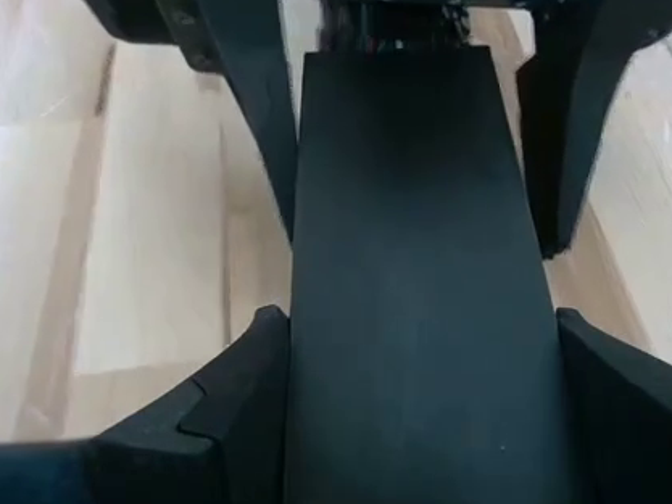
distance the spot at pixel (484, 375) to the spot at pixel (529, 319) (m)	0.014
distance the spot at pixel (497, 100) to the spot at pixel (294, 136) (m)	0.050
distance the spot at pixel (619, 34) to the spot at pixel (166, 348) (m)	0.151
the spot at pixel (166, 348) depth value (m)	0.162
